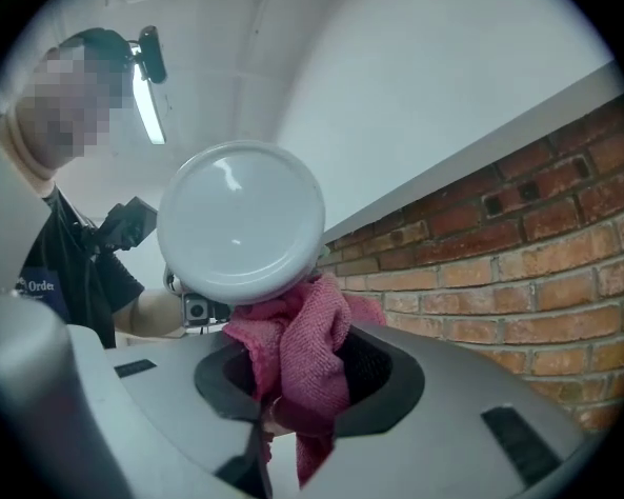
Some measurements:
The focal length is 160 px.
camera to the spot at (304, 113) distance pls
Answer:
29.0 inches
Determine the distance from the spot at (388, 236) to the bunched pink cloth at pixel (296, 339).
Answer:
17.7 inches
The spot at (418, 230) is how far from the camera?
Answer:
14.1 inches
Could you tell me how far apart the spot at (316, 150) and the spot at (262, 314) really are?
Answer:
26.5 inches
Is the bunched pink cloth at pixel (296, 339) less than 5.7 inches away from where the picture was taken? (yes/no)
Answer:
yes
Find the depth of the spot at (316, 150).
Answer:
23.2 inches
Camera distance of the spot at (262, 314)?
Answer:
3.4 inches
